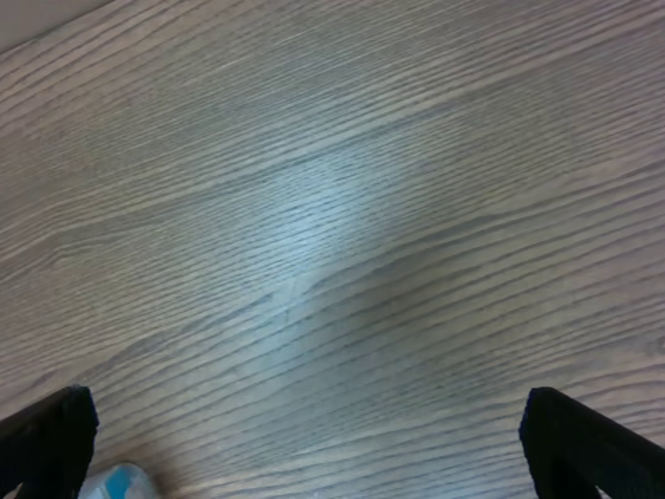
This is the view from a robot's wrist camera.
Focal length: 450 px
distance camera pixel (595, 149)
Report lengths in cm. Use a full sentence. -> The range from the camera to pixel (595, 149) is 31.9 cm.
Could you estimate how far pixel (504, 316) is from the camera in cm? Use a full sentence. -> Measured from the camera, pixel (504, 316) is 32.6 cm away.
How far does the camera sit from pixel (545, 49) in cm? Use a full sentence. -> The range from the camera to pixel (545, 49) is 31.8 cm.
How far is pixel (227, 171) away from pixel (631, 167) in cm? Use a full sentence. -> Measured in 3D, the distance from pixel (227, 171) to pixel (631, 167) is 28.2 cm.
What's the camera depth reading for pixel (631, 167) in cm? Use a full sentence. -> Pixel (631, 167) lies at roughly 31.8 cm from the camera.
